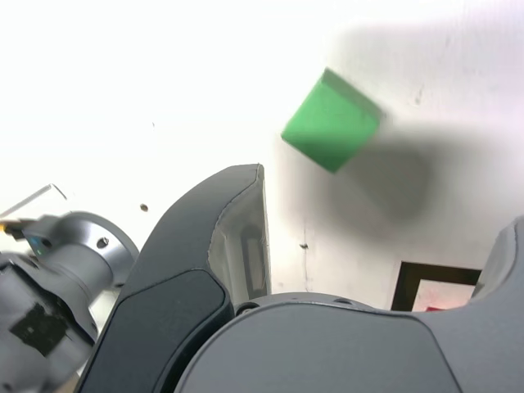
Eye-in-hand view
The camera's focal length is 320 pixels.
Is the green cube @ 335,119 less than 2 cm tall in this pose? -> Nope.
